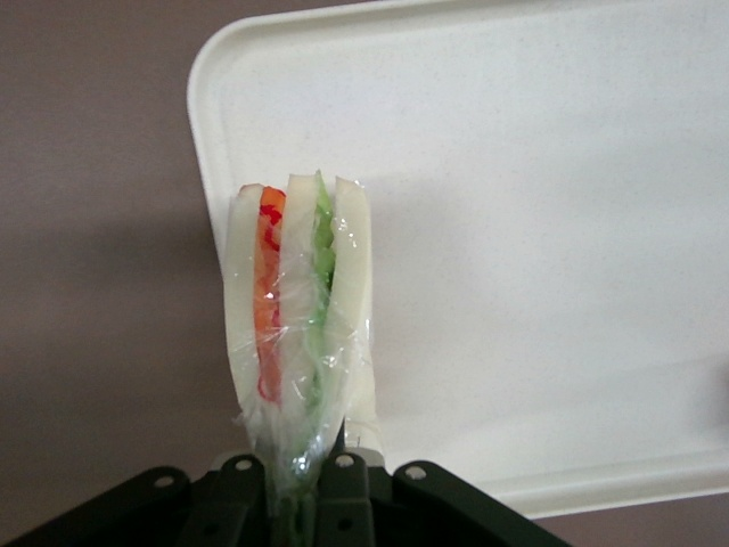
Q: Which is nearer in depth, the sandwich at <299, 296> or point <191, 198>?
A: The sandwich at <299, 296>.
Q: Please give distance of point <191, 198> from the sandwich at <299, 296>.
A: 111 mm.
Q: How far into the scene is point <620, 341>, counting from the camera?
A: 234 mm.
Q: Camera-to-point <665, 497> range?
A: 254 mm.
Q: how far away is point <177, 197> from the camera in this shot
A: 215 mm.
